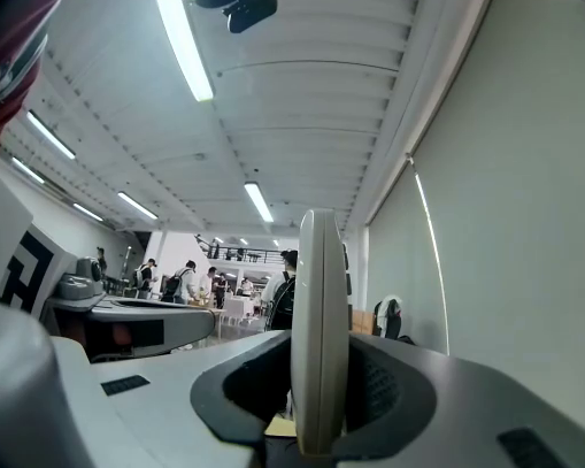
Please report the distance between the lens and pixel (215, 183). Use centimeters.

327 cm

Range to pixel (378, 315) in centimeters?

139 cm

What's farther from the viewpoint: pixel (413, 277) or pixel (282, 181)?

pixel (282, 181)

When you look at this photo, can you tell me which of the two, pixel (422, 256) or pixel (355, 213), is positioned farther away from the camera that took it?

pixel (355, 213)

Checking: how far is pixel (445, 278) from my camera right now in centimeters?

105 cm

